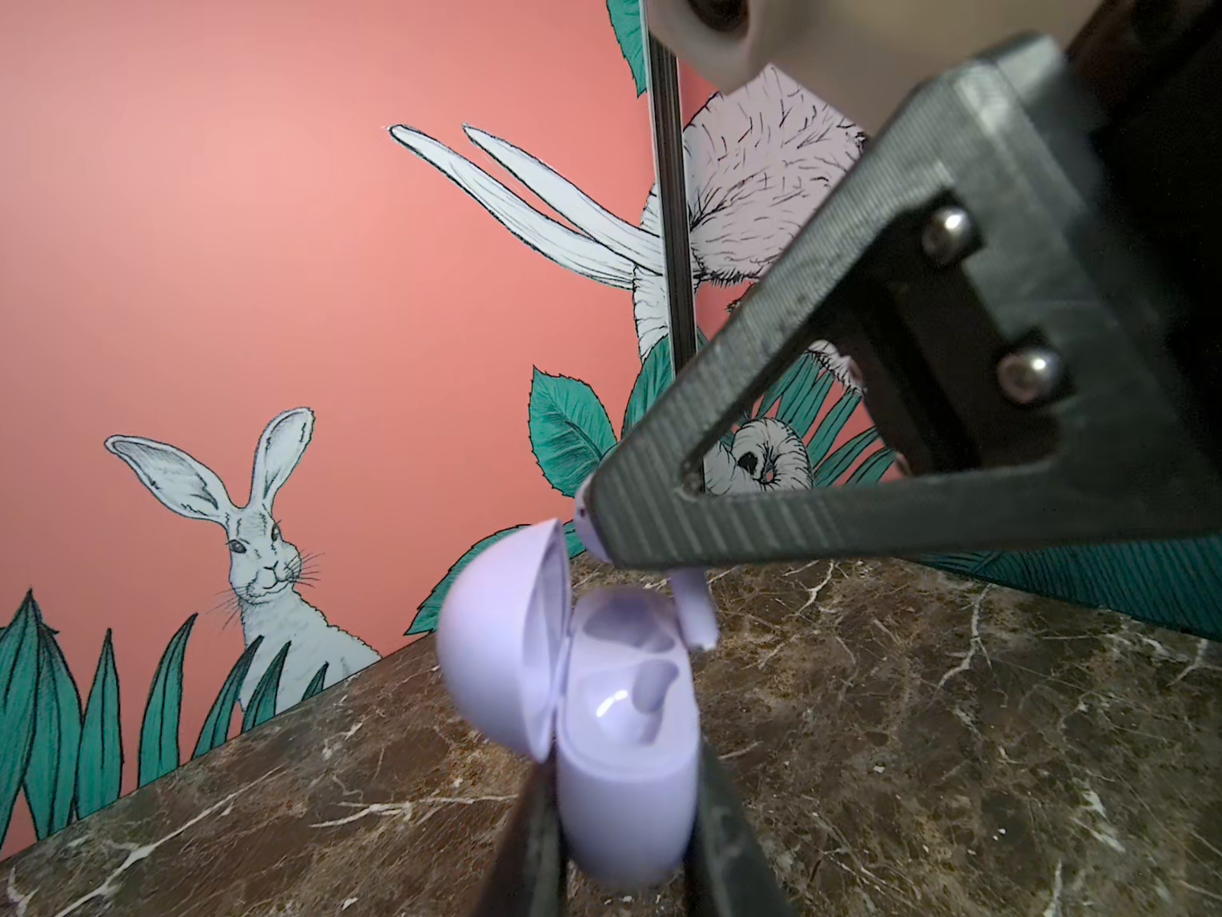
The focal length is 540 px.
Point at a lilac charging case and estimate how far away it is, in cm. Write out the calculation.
Position in the image: (578, 682)
Opposite edges: (524, 754), (681, 634)
Apparent size = √((681 - 524)² + (754 - 634)²) = 198 px
Actual size ≈ 2.9 cm
Depth = focal length × actual size / apparent size = 540 × 2.9 / 198 = 7.9 cm
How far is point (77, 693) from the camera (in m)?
0.479
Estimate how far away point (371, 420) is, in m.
0.634
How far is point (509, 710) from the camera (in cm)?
7.1
